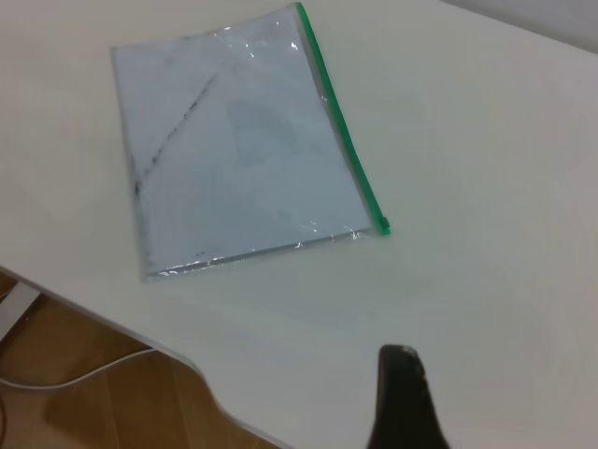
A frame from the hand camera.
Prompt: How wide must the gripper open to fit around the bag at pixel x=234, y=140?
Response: About 0.236 m

